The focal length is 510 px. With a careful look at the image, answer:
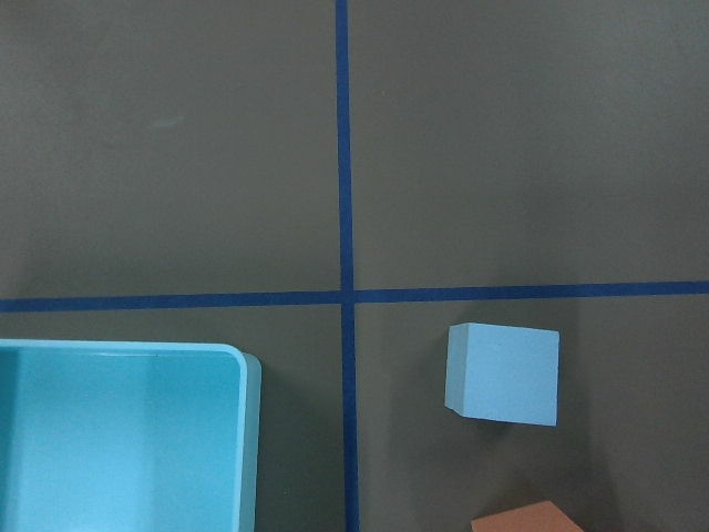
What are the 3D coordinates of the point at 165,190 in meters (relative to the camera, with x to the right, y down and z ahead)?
(-0.149, -0.061, 0.405)

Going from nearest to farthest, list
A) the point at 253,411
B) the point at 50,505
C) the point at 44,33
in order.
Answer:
the point at 253,411 < the point at 50,505 < the point at 44,33

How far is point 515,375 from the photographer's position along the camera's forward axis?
334 mm

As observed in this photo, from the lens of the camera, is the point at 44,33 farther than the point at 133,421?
Yes

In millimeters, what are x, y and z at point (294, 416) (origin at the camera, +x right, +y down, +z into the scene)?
(-45, 111, 385)

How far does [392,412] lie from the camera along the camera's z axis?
0.387 meters

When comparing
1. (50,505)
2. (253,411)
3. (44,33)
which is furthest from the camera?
(44,33)

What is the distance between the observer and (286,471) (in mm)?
380

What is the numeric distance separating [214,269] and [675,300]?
358 mm

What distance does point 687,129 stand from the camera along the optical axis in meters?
0.416

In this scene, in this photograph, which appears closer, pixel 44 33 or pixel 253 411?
pixel 253 411

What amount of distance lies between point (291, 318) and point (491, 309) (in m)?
0.154

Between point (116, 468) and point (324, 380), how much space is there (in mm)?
164

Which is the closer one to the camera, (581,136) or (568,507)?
(568,507)

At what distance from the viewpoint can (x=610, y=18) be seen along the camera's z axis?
427 millimetres

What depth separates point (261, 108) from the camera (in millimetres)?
413

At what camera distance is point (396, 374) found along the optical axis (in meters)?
0.390

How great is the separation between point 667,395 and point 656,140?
20.1 cm

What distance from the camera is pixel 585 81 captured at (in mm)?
419

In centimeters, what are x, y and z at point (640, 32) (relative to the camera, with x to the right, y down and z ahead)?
(23.8, -19.6, 42.5)

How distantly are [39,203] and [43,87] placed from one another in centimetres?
9.6

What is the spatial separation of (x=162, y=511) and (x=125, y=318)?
14.4 cm

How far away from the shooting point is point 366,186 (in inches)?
16.02
